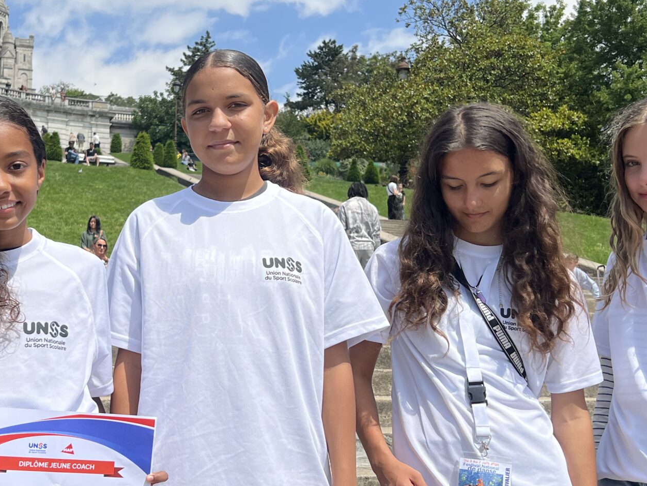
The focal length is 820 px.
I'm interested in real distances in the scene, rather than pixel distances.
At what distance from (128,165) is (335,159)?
9590 millimetres

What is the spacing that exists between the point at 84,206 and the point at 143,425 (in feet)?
58.7

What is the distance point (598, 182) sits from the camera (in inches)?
1161

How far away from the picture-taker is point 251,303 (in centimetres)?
208

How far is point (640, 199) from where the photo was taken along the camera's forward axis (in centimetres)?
264

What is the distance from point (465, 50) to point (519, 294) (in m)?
21.8

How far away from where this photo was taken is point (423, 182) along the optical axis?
101 inches

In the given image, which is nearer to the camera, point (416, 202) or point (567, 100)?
point (416, 202)

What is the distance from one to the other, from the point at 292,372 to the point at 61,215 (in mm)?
16271

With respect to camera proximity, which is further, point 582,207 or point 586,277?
point 582,207

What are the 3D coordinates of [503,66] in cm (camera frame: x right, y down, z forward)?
(476, -474, 2306)

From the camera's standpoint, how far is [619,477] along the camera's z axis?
251 cm

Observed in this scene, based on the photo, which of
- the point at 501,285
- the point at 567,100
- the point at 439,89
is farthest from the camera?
the point at 567,100

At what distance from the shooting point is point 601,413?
266cm

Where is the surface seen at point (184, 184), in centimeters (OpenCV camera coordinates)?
(-465, -195, 2698)

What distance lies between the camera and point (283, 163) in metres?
4.20

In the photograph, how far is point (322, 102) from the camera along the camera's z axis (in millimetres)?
72441

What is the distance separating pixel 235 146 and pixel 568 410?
1.20 meters

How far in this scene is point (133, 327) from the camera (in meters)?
2.08

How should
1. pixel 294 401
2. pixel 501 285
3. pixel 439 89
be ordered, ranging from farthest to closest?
pixel 439 89, pixel 501 285, pixel 294 401

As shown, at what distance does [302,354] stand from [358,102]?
23.6 meters

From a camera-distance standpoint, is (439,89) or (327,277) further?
(439,89)

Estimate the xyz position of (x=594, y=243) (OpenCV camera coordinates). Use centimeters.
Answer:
(552, 1, 1802)
